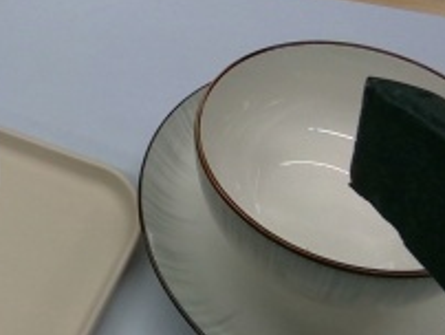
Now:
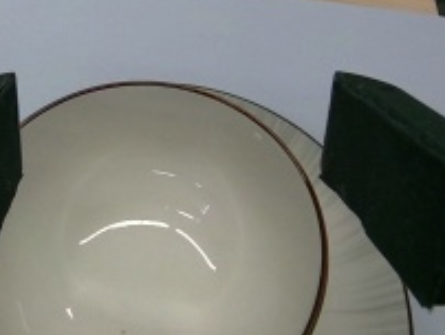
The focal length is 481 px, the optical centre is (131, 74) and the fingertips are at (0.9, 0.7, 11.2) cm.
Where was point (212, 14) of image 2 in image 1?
[358, 23]
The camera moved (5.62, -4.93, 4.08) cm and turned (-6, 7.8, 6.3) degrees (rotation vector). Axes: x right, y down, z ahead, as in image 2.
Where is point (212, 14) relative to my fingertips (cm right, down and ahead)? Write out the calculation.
In image 1: (358, 23)
Lens distortion: small
Corrected for the turn = (358, 23) rotated by (6, -7.8, -6.3) degrees = (277, -45)
Disparity in x = 277 - 212 = 65 px
Pixels from centre = 277 - 131 = 146 px
Depth = (focal length * move right - pixels from centre * move ahead) / disparity = (481 * 5.62 - 146 * 4.08) / 65 = (2703.22 - 595.68) / 65 = 2107.54 / 65 = 32.4 cm
Right of the camera = (x - centre x) * depth / focal length = (212 - 131) * 32.4 / 481 = 5.5 cm
Down from the camera = (y - centre y) * depth / focal length = (14 - 74) * 32.4 / 481 = -4.0 cm
Offset = (right, down, depth) - fingertips = (5.5, -4.0, 32.4) - (0.9, 0.7, 11.2) = (4.6, -4.7, 21.2) cm
Would the fingertips close on that exact spot? no
